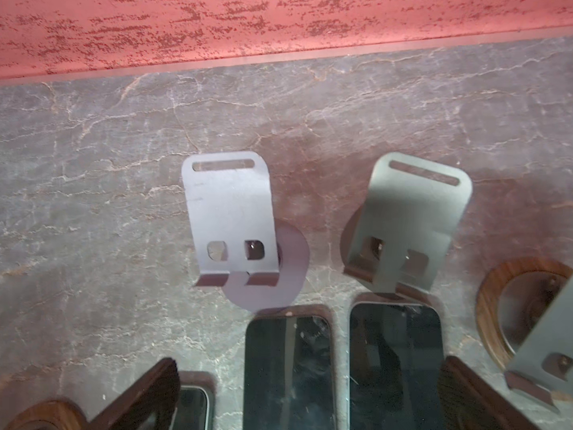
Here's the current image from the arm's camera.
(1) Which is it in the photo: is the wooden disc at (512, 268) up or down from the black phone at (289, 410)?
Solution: up
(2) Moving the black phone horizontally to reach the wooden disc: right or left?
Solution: right
